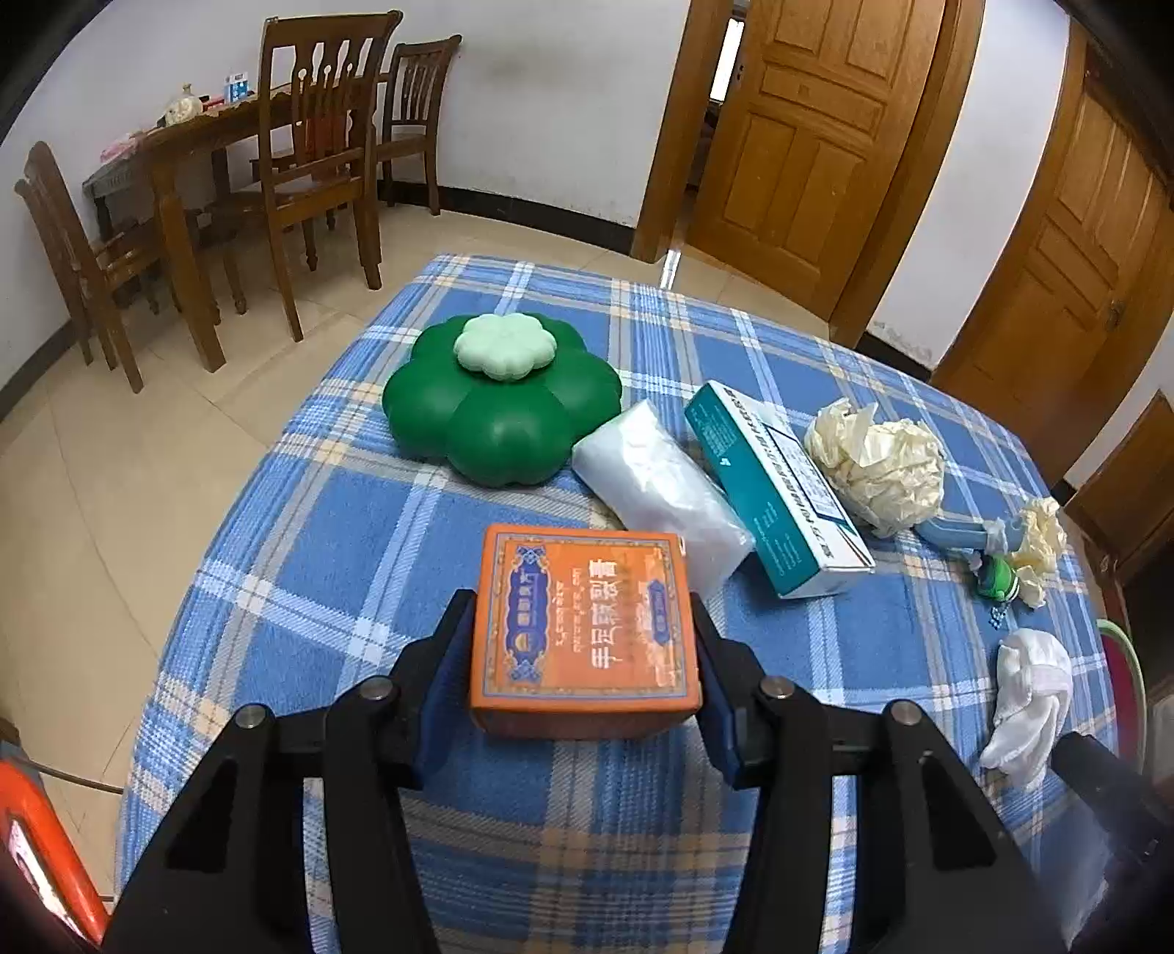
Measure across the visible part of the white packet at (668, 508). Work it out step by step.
Real size ≈ 6.7 cm
Edges: (602, 425), (725, 579)
Size in the image = √((725 - 602)² + (579 - 425)²) = 197 px
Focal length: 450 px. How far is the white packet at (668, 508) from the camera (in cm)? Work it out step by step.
Depth = focal length × real size / size in the image = 450 × 6.7 / 197 = 15.3 cm
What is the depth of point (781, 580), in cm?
13.0
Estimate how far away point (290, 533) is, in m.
0.136
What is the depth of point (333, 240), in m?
1.535
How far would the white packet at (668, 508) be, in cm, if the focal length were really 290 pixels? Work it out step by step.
Depth = focal length × real size / size in the image = 290 × 6.7 / 197 = 9.9 cm
